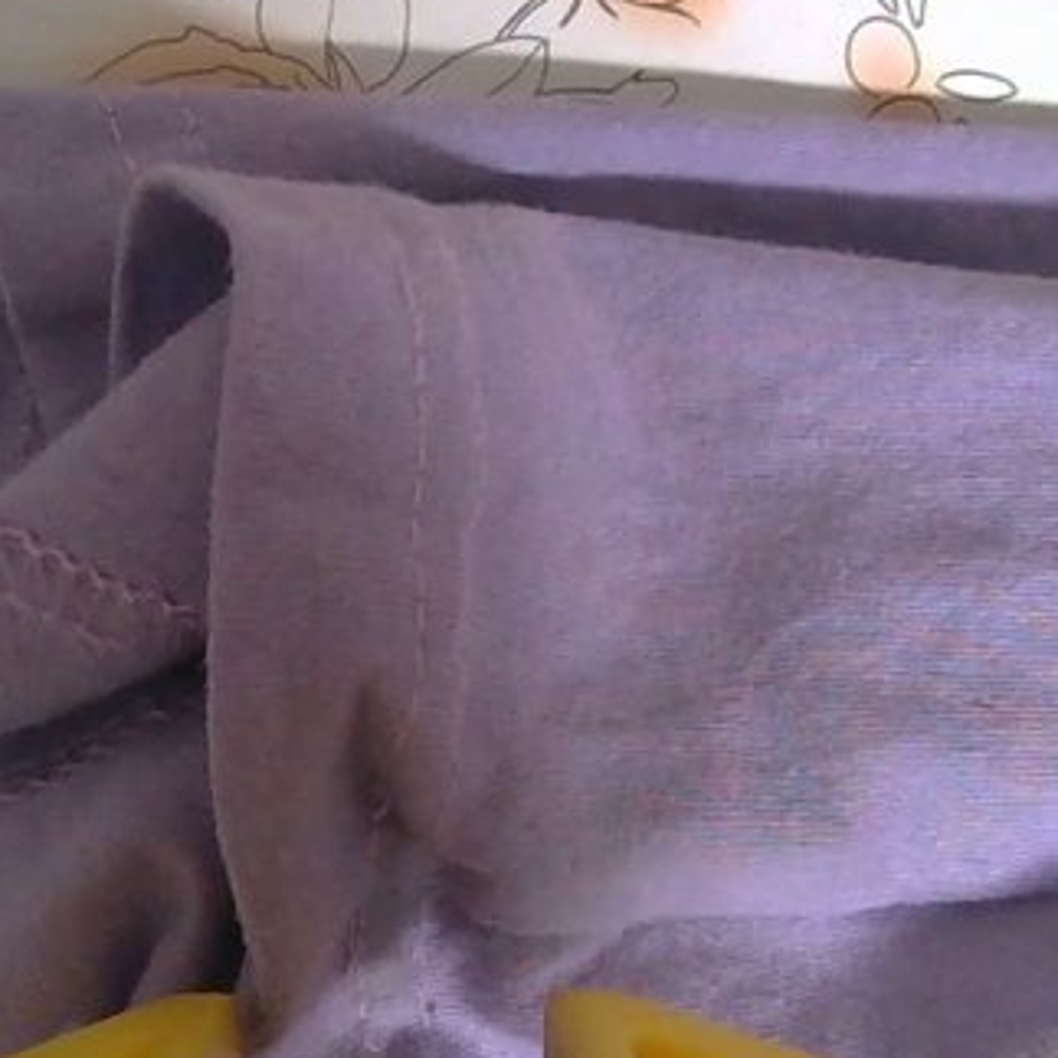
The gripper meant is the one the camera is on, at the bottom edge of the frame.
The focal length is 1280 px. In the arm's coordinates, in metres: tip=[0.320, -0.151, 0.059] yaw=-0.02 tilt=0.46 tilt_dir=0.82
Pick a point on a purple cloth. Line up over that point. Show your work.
Purple cloth: pixel (794, 581)
Spot straight below the gripper: (365, 1005)
Offset right in the image ≈ 0.044 m
Offset up in the image ≈ 0.030 m
Image right, in the arm's axes = (cos(yaw), sin(yaw)) = (cos(-0.02), sin(-0.02)) = (1.000, -0.020)
Image up, in the arm's axes = (-sin(yaw), cos(yaw)) = (0.020, 1.000)
Move = offset right * image right + offset up * image up = 0.044 * (1.000, -0.020) + 0.030 * (0.020, 1.000) = (0.045, 0.029) m
Target = tip + move = (0.320, -0.151) + (0.045, 0.029) = (0.365, -0.122) m
Distance to move = sqrt(0.045^2 + 0.029^2) = 0.054 m
Lined up before the move (within 0.02 m)? 0.054 >= 0.02, so no
